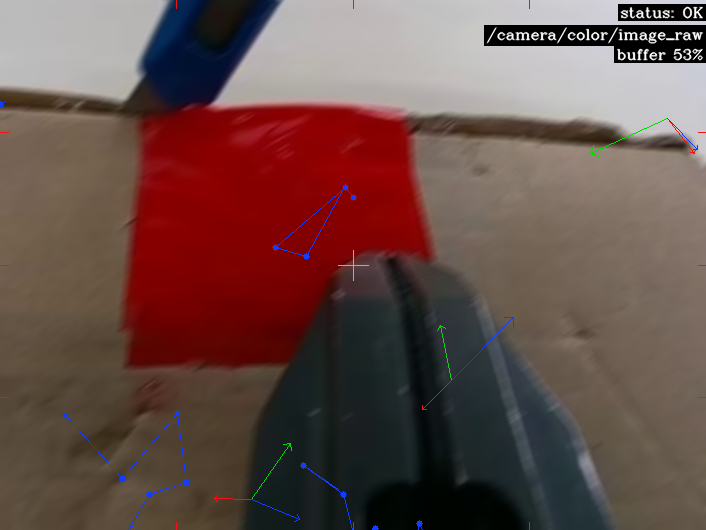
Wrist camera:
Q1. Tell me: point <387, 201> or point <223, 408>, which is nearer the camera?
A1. Point <223, 408>

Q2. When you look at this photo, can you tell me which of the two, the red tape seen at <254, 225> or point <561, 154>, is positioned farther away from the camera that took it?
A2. Point <561, 154>

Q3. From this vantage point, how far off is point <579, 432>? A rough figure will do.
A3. Around 9 centimetres

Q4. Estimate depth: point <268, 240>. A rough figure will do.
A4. Around 10 centimetres

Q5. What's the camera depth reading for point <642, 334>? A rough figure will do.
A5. Around 11 centimetres

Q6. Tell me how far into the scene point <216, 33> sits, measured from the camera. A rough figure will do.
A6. Around 11 centimetres

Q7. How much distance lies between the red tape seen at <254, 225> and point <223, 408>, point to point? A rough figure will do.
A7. Around 3 centimetres

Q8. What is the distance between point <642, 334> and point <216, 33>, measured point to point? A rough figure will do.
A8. Around 8 centimetres

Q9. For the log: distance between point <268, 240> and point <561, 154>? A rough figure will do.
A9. Around 6 centimetres

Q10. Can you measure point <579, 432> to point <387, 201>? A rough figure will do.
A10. Around 5 centimetres

